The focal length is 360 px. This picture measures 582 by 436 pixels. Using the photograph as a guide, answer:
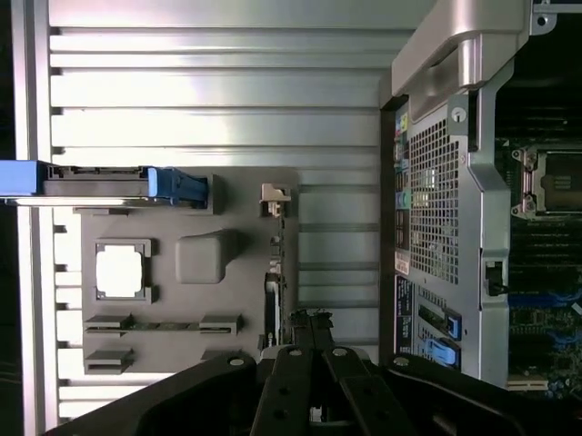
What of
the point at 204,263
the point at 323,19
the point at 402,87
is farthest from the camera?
the point at 323,19

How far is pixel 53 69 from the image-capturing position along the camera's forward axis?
0.361 m

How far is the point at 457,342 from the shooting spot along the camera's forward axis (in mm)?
227

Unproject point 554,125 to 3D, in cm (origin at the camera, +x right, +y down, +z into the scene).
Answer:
(25.8, -9.5, 34.6)

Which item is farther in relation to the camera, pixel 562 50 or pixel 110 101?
pixel 110 101

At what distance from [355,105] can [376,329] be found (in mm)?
230

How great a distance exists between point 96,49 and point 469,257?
390 mm

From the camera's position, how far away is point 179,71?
0.360 m

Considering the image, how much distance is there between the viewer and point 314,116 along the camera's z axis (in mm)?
362

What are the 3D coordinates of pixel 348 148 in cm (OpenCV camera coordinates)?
(5.9, -7.5, 36.3)

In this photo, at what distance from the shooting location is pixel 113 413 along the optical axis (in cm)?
7.8

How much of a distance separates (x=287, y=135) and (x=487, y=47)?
19.9 centimetres

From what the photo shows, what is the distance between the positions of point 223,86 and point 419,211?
8.91 inches

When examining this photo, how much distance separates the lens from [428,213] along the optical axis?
0.272m

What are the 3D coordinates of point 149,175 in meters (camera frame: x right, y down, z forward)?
(-0.079, -0.026, 0.200)

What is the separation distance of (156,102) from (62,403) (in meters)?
0.329

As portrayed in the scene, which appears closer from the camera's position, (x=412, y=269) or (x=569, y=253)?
(x=412, y=269)

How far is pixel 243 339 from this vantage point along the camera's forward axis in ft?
1.192

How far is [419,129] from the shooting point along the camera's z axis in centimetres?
28.9

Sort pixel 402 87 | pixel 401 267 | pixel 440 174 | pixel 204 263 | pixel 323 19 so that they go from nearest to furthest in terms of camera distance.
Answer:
pixel 204 263
pixel 440 174
pixel 402 87
pixel 401 267
pixel 323 19

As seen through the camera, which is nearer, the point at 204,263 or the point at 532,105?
the point at 204,263

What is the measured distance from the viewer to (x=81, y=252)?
0.357m

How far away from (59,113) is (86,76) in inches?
1.87
